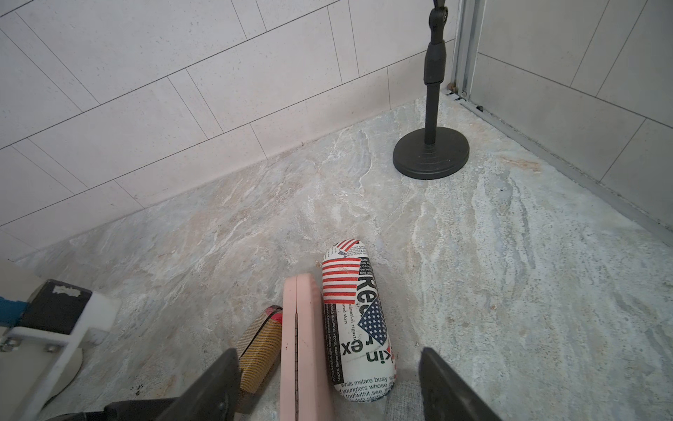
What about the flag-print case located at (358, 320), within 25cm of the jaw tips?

yes

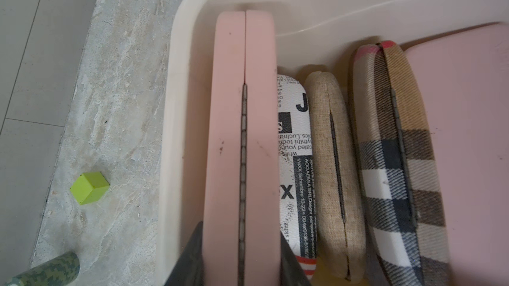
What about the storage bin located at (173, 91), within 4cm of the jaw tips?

no

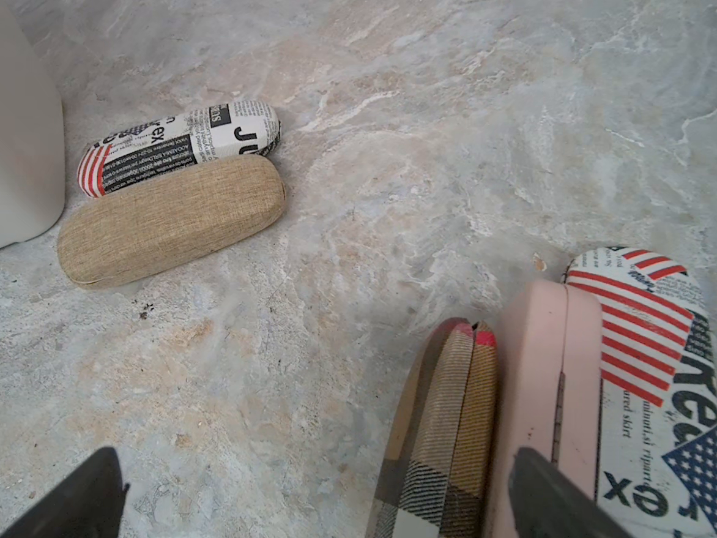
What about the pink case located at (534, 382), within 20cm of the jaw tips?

yes

